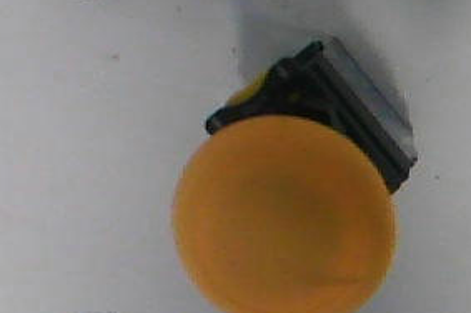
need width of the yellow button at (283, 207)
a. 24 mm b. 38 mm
b. 38 mm

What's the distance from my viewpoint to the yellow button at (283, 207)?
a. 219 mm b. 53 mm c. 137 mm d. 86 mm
c. 137 mm

